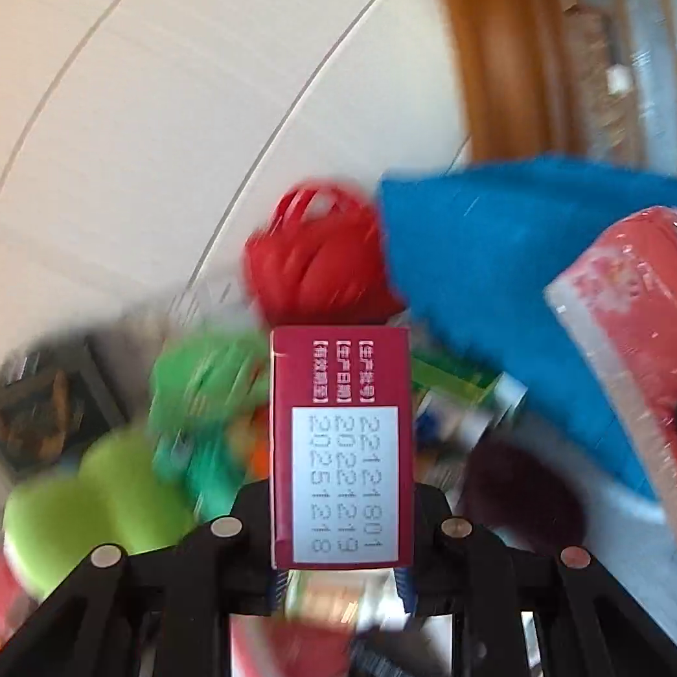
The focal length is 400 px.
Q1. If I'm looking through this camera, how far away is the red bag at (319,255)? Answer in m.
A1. 0.65 metres

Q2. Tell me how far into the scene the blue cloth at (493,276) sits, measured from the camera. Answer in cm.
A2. 42 centimetres

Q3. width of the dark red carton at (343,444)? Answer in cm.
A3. 2 centimetres

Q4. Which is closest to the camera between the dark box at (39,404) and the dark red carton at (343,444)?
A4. The dark red carton

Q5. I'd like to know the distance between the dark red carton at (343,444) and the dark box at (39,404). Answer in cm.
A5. 66 centimetres

